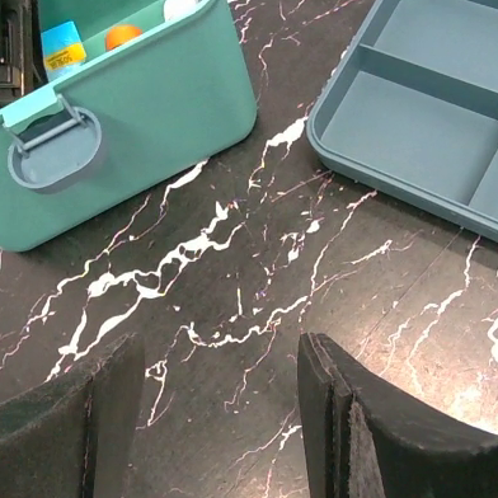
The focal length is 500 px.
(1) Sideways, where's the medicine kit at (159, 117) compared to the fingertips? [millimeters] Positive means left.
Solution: 37
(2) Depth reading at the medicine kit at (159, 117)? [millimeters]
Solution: 272
